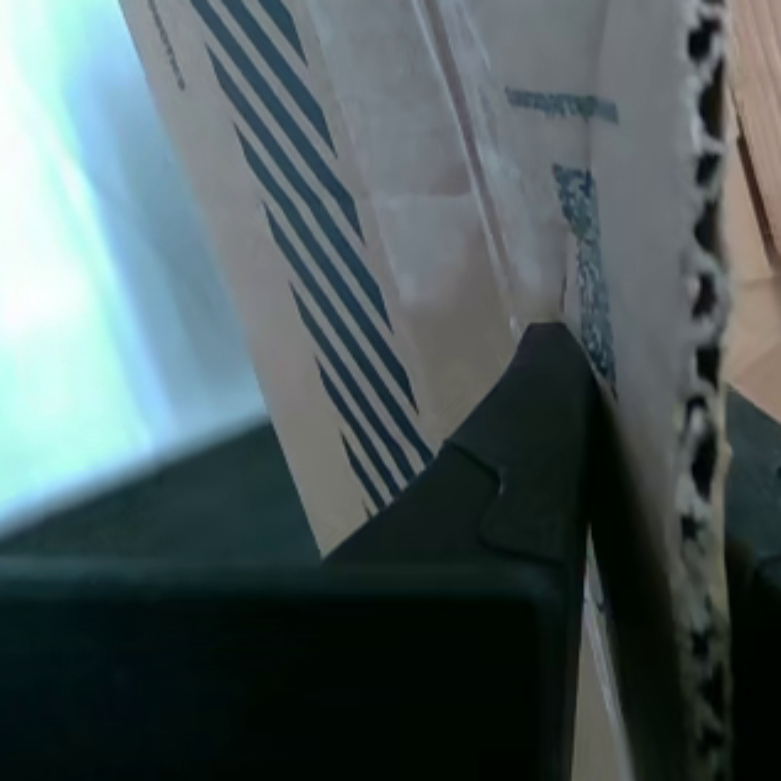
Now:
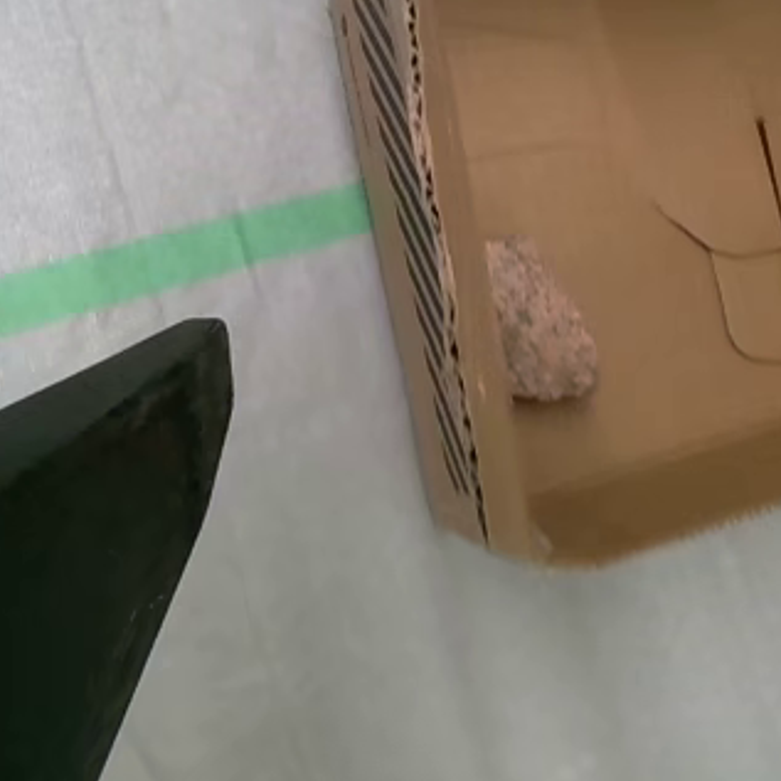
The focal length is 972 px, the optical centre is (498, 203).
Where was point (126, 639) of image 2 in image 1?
on the gripper
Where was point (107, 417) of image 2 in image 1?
on the gripper
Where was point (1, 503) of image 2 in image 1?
on the gripper
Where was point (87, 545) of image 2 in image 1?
on the gripper
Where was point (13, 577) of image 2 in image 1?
on the gripper
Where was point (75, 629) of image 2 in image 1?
on the gripper
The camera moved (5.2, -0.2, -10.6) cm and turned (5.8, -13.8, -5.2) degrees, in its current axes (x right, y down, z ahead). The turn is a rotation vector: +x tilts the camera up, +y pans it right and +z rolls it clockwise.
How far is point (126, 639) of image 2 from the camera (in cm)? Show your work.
Match in image 1: it moves with the camera, so can't triangulate
Depth by eye ≈ 8.4 cm
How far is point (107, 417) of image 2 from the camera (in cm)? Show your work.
Match in image 1: it moves with the camera, so can't triangulate
Depth by eye ≈ 7.9 cm
